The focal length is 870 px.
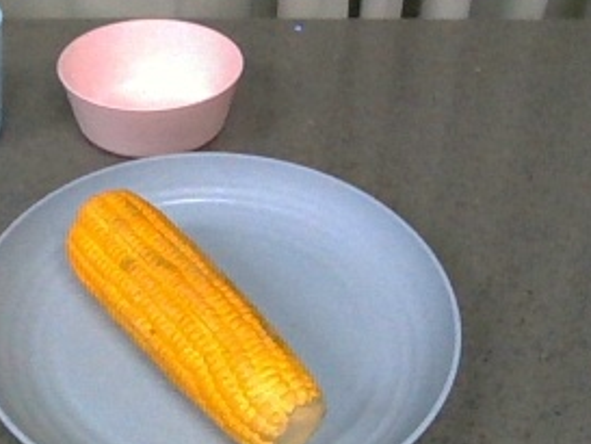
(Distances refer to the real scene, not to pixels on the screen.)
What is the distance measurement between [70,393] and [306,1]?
0.427 meters

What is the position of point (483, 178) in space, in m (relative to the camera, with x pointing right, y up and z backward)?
(0.113, 0.027, -0.549)

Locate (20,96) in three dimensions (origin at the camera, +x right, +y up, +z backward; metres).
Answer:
(-0.194, 0.088, -0.585)

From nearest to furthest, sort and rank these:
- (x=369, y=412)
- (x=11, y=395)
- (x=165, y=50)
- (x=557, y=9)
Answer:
(x=11, y=395), (x=369, y=412), (x=165, y=50), (x=557, y=9)

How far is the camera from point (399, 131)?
0.585m

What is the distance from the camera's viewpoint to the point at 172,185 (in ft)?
1.588

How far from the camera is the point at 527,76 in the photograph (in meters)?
0.660

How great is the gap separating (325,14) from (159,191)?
0.296 meters

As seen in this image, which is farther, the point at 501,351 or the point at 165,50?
the point at 165,50

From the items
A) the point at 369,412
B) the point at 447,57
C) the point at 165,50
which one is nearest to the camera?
the point at 369,412

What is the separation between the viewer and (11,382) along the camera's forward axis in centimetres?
36.7

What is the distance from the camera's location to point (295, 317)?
431 millimetres

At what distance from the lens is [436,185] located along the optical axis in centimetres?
54.0

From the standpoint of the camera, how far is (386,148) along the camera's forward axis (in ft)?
1.858

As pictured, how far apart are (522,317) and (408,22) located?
343 millimetres

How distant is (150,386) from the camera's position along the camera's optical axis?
387 mm

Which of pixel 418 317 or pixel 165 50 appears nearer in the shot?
pixel 418 317

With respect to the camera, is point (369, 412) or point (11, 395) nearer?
point (11, 395)

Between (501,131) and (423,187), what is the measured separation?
9.2cm

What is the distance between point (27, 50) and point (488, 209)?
358mm

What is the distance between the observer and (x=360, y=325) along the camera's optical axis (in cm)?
43.0

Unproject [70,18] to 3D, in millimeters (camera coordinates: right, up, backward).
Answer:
(-186, 168, -686)

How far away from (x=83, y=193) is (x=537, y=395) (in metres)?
0.244
